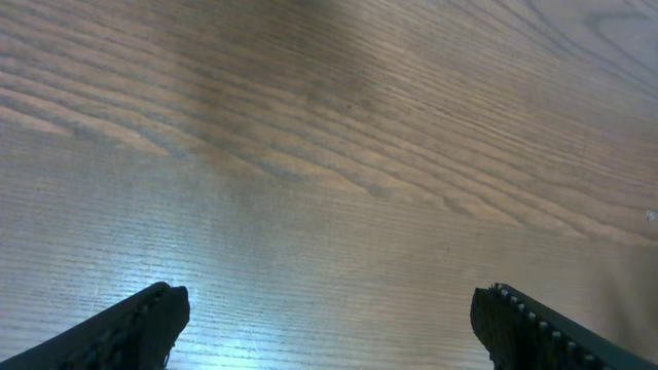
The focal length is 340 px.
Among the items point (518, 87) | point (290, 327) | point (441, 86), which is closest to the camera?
point (290, 327)

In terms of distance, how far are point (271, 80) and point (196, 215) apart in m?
0.119

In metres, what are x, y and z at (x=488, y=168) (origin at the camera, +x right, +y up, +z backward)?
(0.159, 0.018, -0.337)

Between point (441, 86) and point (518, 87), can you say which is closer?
point (441, 86)

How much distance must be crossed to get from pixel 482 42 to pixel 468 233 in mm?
191

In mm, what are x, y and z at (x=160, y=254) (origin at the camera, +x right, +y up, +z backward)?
(-124, -50, -240)

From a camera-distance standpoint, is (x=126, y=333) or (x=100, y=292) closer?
(x=126, y=333)

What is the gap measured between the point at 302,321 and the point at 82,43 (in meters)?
0.258

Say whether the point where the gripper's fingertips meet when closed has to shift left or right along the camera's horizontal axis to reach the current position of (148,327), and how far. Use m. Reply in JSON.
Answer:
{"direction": "left", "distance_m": 0.046}

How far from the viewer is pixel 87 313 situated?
0.227 metres

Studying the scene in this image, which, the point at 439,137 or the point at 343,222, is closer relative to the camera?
the point at 343,222

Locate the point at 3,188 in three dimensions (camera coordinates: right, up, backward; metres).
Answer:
(-0.208, -0.002, -0.210)

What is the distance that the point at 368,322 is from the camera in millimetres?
297

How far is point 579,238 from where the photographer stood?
38.4 cm

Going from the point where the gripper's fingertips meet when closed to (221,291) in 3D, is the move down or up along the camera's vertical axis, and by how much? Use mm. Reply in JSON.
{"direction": "down", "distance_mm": 47}

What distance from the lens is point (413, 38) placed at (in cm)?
30.6

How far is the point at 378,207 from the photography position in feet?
0.976

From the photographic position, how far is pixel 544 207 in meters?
0.364

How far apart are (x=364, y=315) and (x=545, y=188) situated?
0.244 m

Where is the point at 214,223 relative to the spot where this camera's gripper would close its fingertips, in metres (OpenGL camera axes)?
(-0.088, 0.005, -0.157)

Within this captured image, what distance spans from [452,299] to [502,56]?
0.826 feet

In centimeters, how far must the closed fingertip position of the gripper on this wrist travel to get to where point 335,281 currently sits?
19.6

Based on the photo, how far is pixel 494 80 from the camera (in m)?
0.337

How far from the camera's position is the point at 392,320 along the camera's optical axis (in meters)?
0.305

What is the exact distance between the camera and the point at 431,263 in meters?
0.317

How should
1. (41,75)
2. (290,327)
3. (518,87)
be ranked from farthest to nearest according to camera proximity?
(518,87) > (290,327) > (41,75)

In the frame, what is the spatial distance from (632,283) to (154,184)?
1.811 feet
